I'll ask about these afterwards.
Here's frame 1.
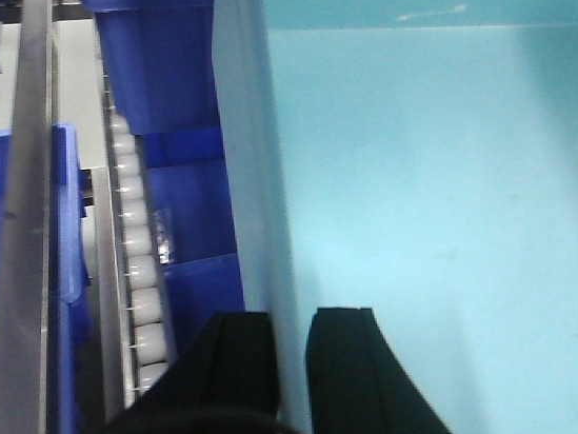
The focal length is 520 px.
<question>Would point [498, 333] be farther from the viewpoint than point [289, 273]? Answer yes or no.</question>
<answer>yes</answer>
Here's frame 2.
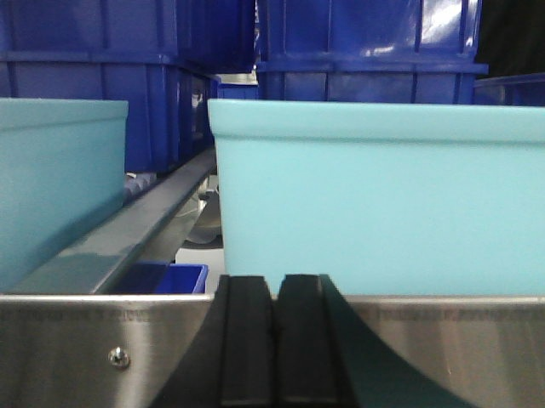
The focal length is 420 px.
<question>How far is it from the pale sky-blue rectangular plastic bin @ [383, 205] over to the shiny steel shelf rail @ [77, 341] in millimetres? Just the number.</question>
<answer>163</answer>
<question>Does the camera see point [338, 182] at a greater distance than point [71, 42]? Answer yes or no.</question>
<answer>no</answer>
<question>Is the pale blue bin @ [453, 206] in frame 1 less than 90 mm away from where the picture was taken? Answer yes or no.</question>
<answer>no</answer>
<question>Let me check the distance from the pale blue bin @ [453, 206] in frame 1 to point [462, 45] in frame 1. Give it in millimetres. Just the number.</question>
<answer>74</answer>
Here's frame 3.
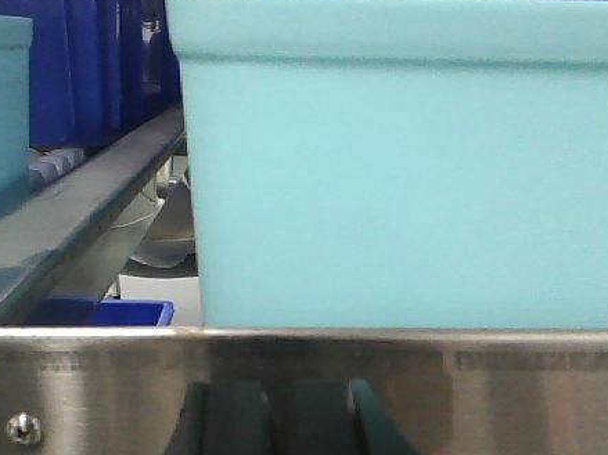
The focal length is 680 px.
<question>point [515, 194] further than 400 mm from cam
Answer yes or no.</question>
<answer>no</answer>
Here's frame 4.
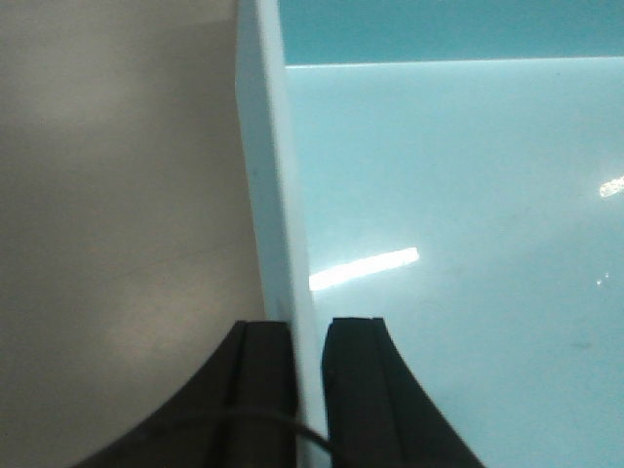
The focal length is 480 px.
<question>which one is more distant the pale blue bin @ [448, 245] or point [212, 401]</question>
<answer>pale blue bin @ [448, 245]</answer>
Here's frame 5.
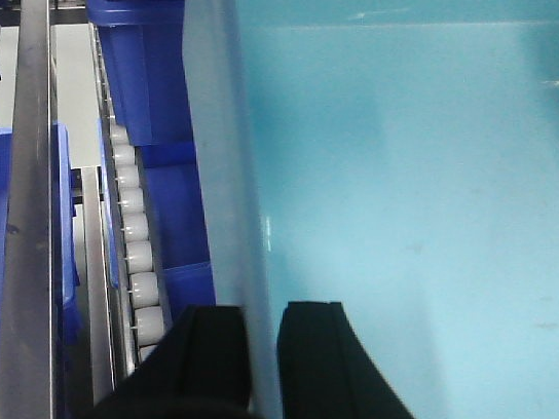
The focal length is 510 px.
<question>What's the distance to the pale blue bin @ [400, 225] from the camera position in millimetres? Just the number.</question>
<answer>214</answer>
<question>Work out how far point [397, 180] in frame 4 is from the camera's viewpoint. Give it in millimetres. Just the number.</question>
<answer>219</answer>
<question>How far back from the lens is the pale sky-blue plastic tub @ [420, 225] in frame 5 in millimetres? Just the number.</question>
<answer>214</answer>
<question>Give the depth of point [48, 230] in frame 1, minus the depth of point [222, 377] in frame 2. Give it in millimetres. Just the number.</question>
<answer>365</answer>
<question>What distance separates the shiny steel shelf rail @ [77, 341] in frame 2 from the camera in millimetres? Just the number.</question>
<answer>199</answer>
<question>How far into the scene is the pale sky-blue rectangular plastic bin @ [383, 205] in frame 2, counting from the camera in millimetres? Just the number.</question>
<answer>219</answer>
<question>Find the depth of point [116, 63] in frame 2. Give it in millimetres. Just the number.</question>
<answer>568</answer>
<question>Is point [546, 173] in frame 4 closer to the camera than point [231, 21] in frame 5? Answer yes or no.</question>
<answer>no</answer>
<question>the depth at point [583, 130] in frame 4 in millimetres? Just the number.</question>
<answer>235</answer>
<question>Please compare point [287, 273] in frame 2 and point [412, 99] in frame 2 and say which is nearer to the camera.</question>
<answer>point [287, 273] in frame 2</answer>
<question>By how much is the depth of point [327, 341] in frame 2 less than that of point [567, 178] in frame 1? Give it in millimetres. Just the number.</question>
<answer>140</answer>
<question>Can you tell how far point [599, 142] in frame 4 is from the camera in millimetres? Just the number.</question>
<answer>235</answer>
